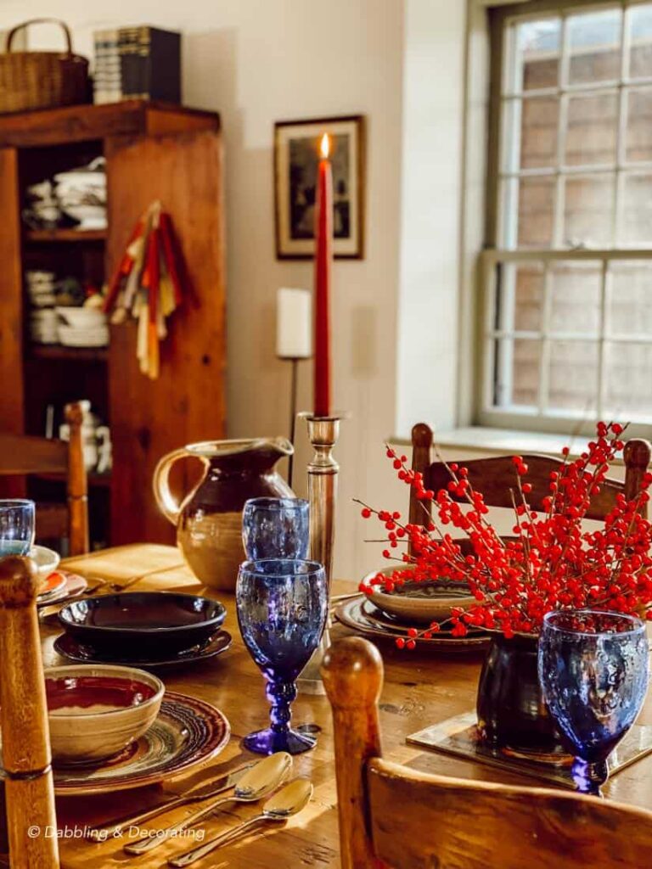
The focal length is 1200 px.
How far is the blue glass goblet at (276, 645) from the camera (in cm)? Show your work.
Endpoints: (281, 559), (281, 751)
Actual size ≈ 18.6 cm
Size in the image = 751 - 559 = 192 px
Distance = focal length * actual size / size in the image = 1200 * 18.6 / 192 = 116.2 cm
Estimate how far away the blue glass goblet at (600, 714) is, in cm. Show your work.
Endpoints: (593, 610), (593, 794)
Actual size ≈ 14.9 cm
Size in the image = 794 - 610 = 184 px
Distance = focal length * actual size / size in the image = 1200 * 14.9 / 184 = 97.2 cm
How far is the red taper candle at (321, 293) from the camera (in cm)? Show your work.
Endpoints: (325, 133), (321, 418)
Actual size ≈ 29.8 cm
Size in the image = sqrt((325 - 321)^2 + (418 - 133)^2) = 285 px
Distance = focal length * actual size / size in the image = 1200 * 29.8 / 285 = 125.5 cm
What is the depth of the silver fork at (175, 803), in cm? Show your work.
Endpoints: (86, 837), (253, 766)
Actual size ≈ 15.9 cm
Size in the image = sqrt((253 - 86)^2 + (837 - 766)^2) = 181 px
Distance = focal length * actual size / size in the image = 1200 * 15.9 / 181 = 105.4 cm
